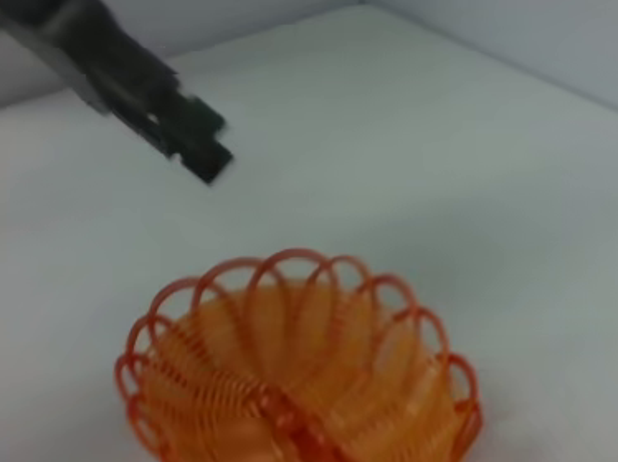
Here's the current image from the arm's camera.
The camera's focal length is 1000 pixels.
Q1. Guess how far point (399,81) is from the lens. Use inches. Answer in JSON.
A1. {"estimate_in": 29.5}

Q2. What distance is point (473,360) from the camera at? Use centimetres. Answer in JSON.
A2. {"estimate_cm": 44.7}

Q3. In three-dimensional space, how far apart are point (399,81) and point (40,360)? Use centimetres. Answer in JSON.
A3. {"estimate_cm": 36.2}

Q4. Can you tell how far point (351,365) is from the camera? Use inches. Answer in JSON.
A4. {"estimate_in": 17.0}

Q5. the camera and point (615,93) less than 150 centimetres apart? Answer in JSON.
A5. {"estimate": true}

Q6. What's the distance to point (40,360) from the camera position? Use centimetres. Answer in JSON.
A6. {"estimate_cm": 50.6}

